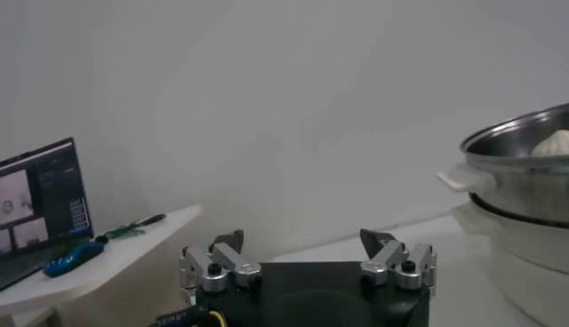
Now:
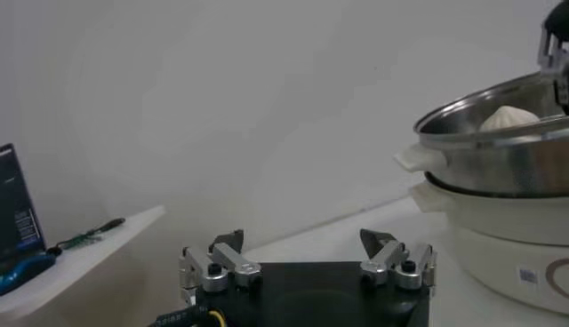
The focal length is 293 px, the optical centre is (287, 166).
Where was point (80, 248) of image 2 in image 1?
[125, 239]
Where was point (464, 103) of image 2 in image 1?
[516, 124]
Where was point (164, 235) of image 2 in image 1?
[198, 233]
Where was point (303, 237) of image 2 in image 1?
[334, 248]
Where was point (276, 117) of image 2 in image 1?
[314, 127]
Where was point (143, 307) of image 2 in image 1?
[173, 300]
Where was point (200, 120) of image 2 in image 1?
[241, 125]
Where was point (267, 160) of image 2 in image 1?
[303, 168]
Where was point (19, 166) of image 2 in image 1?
[77, 159]
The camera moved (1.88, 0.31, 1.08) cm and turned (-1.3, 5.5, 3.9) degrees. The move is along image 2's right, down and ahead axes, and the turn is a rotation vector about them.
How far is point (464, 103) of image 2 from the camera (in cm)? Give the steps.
Match in image 1: (516, 124)
Lens distortion: small
Without the rotation = (516, 124) rotated by (1.3, -5.5, -3.9) degrees = (471, 107)
Disparity in x = 471 - 464 = 7 px, too small to triangulate
Estimated depth ≈ 47.2 cm
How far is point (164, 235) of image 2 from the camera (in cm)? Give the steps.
Match in image 1: (198, 233)
Lens distortion: small
Without the rotation = (198, 233) rotated by (1.3, -5.5, -3.9) degrees = (172, 235)
Disparity in x = 172 - 164 = 8 px, too small to triangulate
Estimated depth ≈ 80.1 cm
